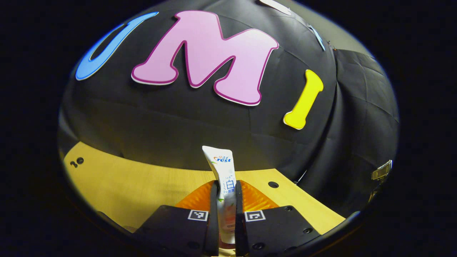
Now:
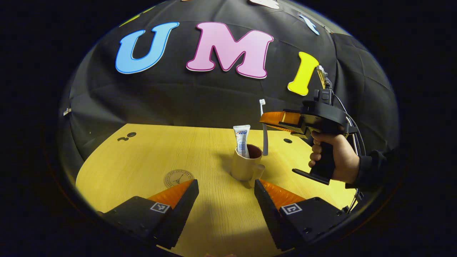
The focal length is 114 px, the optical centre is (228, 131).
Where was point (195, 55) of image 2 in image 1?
[150, 55]
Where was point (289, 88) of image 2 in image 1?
[285, 121]
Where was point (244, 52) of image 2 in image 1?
[233, 57]
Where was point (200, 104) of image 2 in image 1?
[150, 138]
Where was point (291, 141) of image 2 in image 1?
[277, 185]
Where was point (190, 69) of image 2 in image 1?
[135, 80]
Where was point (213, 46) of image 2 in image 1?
[184, 42]
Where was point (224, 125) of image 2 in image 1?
[189, 167]
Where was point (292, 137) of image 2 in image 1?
[279, 178]
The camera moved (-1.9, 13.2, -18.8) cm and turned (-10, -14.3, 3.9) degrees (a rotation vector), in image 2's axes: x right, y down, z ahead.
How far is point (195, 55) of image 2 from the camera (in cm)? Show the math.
In image 1: (150, 55)
Lens distortion: too large to triangulate
Depth ≈ 36.0 cm
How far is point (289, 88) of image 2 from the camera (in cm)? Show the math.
In image 1: (285, 121)
Lens distortion: too large to triangulate
Depth ≈ 50.5 cm
